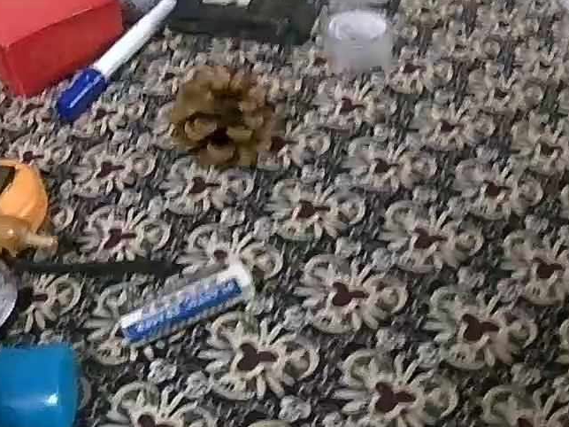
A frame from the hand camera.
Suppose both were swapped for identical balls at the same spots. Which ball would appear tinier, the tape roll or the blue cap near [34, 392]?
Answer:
the tape roll
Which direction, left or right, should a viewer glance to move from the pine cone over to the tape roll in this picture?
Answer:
right
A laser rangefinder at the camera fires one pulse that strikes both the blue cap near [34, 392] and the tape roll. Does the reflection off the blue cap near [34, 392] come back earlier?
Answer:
yes
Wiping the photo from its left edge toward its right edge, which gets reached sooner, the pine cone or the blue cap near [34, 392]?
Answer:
the blue cap
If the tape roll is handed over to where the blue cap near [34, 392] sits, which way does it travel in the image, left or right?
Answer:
left
